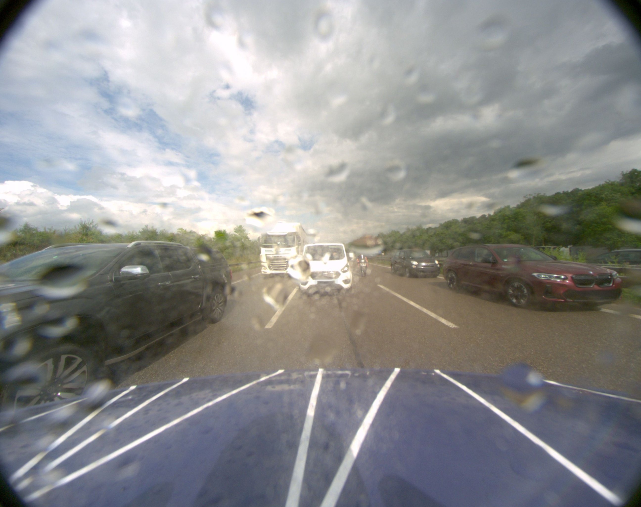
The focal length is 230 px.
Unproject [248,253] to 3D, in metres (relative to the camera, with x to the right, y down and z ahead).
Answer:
(-17.41, -0.63, 53.73)

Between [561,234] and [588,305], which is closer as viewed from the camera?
[588,305]

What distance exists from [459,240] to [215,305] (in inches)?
2892

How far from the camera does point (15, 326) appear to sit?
184cm

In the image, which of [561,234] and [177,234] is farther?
[561,234]

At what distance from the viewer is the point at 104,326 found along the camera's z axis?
257cm

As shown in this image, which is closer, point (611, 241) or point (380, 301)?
point (380, 301)

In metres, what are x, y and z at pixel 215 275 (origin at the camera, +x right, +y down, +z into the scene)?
(-2.57, 0.47, 5.45)

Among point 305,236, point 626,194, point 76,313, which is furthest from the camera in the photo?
point 626,194

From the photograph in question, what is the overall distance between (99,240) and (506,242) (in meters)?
59.4

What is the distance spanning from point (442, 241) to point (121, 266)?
245 ft

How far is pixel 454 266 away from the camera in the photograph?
8.31 meters

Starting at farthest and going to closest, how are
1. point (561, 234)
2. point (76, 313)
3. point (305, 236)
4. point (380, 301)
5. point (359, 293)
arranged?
1. point (561, 234)
2. point (305, 236)
3. point (359, 293)
4. point (380, 301)
5. point (76, 313)

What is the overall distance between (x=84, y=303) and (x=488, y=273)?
8539 mm

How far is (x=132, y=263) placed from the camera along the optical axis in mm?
3262

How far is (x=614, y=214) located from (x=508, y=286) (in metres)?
44.0

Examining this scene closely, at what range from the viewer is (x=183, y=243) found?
28.3 m

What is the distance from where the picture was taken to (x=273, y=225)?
15511mm

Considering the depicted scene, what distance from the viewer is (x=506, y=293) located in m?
5.98

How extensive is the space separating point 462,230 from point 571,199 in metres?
26.4

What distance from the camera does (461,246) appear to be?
213 ft

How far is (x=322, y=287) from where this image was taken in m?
7.71

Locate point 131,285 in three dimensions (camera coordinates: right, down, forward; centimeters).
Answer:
(-236, 36, 280)
